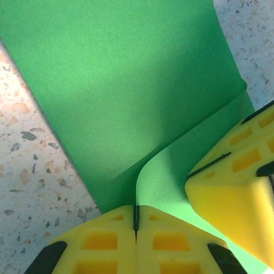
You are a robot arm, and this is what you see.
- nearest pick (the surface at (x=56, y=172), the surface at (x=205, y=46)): The surface at (x=56, y=172)
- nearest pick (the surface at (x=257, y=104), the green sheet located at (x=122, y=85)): The green sheet located at (x=122, y=85)
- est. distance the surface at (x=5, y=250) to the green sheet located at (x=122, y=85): 76 mm
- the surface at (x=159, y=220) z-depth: 77 mm
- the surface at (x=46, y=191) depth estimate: 83 mm
